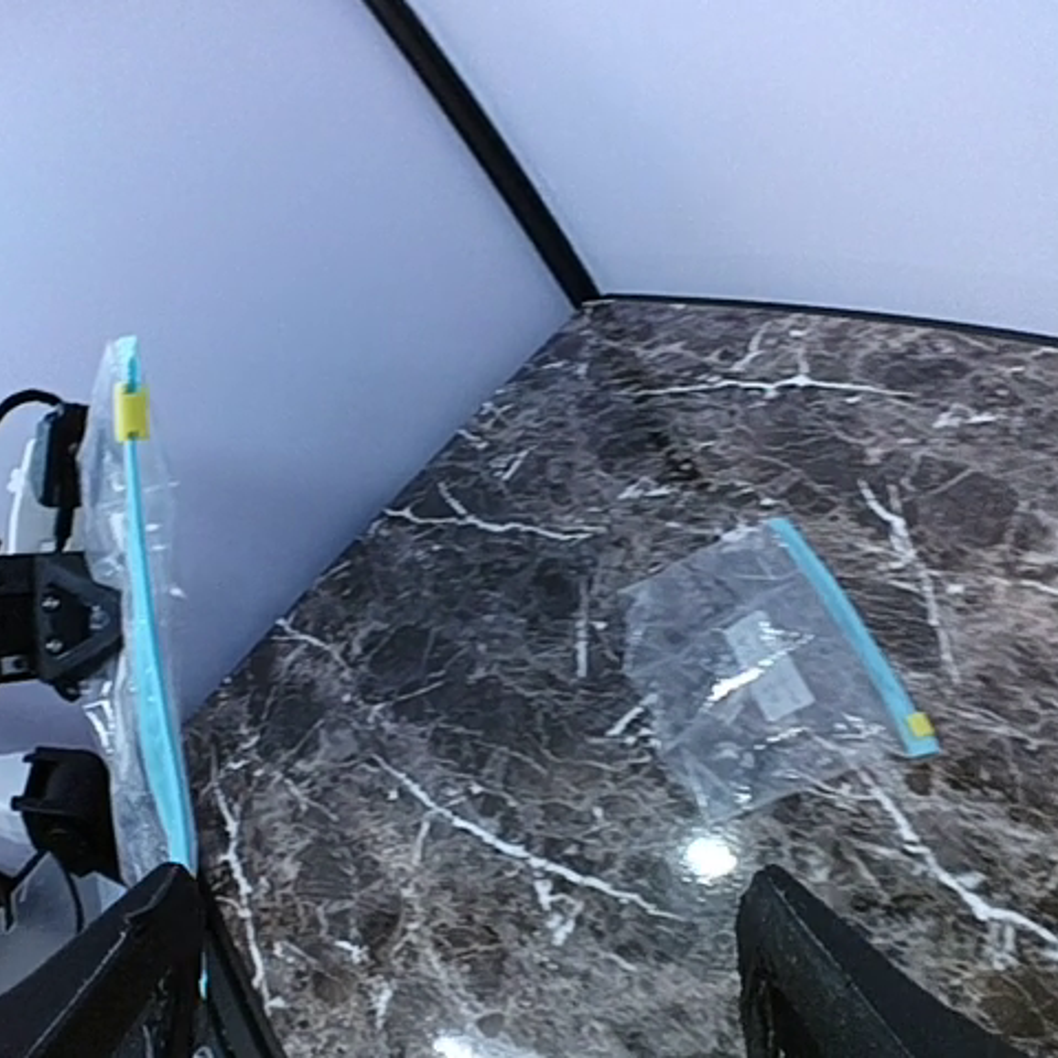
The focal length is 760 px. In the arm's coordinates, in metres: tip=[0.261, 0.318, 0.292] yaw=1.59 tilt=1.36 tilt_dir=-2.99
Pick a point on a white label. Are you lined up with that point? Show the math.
White label: at (761, 644)
Spot straight below the gripper: below the image
Offset right in the image ≈ 0.029 m
Offset up in the image ≈ 0.244 m
Image right, in the arm's axes = (cos(yaw), sin(yaw)) = (cos(1.59), sin(1.59)) = (-0.019, 1.000)
Image up, in the arm's axes = (-sin(yaw), cos(yaw)) = (-1.000, -0.019)
Move = offset right × image right + offset up × image up = 0.029 × (-0.019, 1.000) + 0.244 × (-1.000, -0.019) = (-0.245, 0.024) m
Target = tip + move = (0.261, 0.318) + (-0.245, 0.024) = (0.016, 0.342) m
Distance to move = √((-0.245)² + 0.024²) = 0.246 m
Lined up (within 0.02 m)? 0.246 ≥ 0.02, so no
